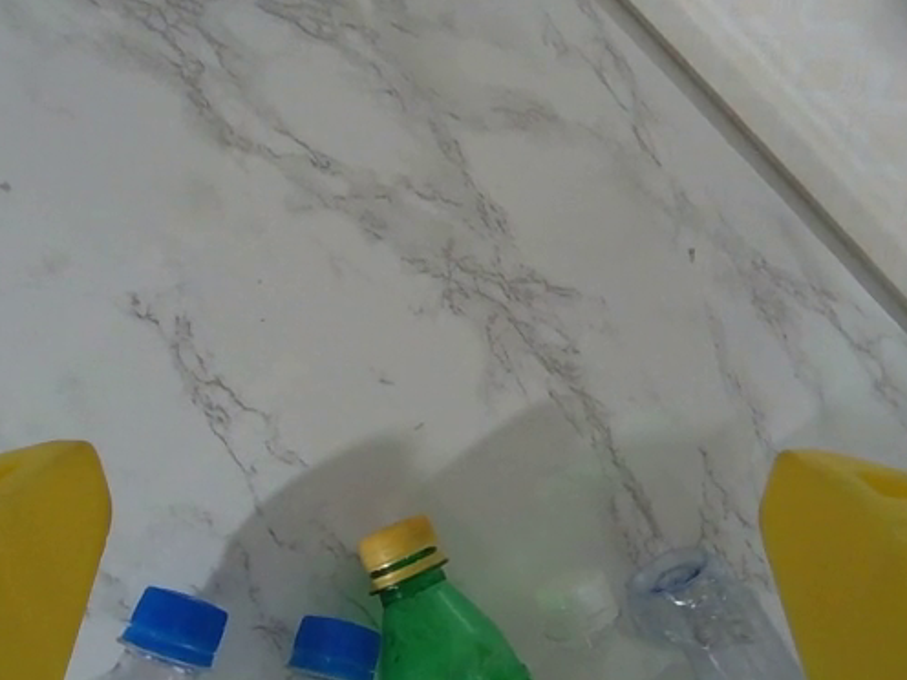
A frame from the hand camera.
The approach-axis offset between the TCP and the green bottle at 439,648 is 3 inches.
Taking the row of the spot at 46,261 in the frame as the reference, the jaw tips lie below it.
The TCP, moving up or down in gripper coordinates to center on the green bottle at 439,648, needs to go 7 inches down.
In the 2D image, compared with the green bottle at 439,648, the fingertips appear higher.
